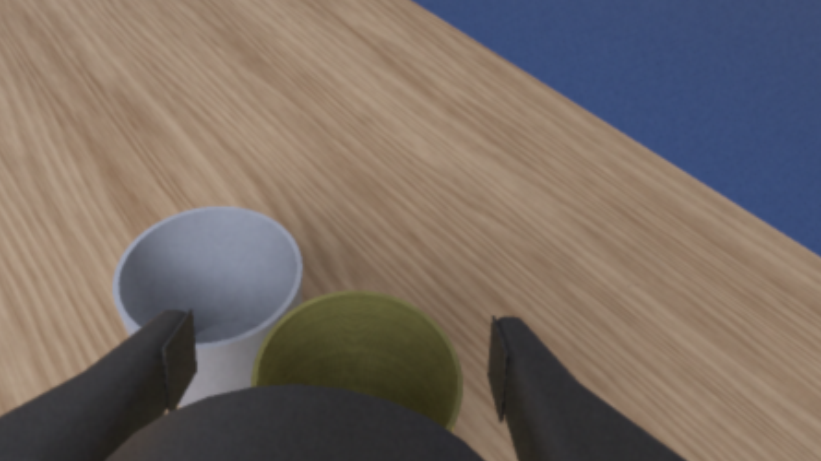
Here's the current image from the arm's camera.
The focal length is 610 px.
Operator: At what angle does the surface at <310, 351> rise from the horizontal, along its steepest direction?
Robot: 89°
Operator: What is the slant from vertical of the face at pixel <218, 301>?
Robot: 11°
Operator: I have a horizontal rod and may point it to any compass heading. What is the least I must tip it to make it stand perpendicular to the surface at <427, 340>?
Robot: 0°
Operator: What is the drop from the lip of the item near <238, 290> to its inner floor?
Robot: 0.058 m
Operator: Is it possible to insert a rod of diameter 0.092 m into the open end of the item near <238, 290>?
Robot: No
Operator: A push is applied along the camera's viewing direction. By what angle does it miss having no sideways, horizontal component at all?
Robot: 44°
